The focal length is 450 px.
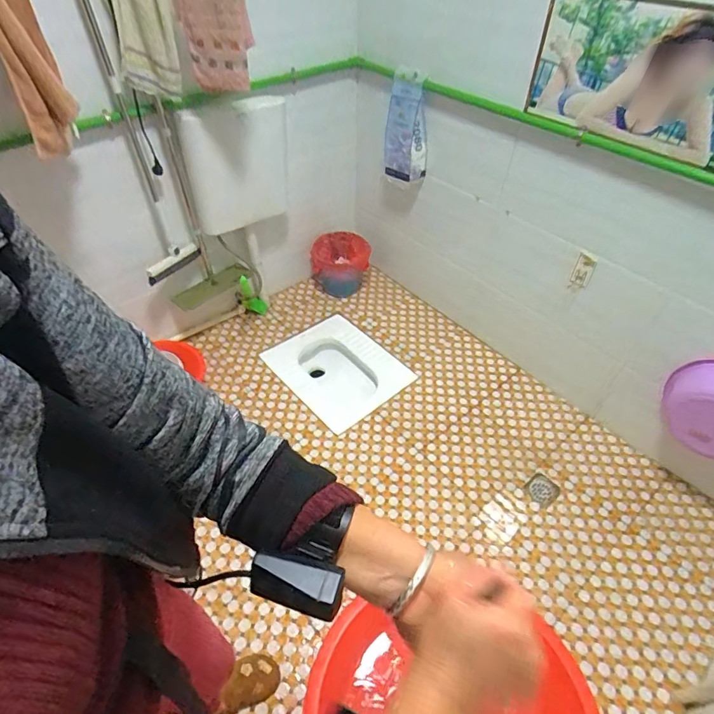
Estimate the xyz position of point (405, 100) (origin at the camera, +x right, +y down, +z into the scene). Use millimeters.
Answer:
(170, -894, 1564)

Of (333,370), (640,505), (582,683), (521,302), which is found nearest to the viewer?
(582,683)

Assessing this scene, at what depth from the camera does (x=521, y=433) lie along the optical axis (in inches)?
62.57

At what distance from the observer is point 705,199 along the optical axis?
1.06 metres

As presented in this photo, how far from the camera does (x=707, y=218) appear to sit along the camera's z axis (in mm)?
1075

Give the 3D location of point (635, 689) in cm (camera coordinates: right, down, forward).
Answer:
(67.1, 80.1, 108.0)

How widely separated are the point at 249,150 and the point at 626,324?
4.491 feet

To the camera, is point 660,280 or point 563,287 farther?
point 563,287

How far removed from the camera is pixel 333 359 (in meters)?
1.93

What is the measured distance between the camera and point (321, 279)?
2.15 metres

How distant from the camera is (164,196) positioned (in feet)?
4.84

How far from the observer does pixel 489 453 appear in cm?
154.1

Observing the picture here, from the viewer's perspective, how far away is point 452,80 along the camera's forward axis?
161.6cm

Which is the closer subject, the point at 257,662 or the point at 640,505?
the point at 257,662

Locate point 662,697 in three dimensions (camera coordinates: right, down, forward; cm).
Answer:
(73.0, 81.2, 106.9)

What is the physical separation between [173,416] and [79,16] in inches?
52.07

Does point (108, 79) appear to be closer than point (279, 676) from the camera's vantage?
No

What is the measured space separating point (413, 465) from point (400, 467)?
0.04m

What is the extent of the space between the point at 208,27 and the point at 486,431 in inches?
57.40

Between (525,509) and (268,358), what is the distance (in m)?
1.12

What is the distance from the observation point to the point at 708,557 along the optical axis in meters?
1.29

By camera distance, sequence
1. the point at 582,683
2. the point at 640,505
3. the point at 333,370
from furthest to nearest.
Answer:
the point at 333,370, the point at 640,505, the point at 582,683

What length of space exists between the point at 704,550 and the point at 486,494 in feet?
2.03
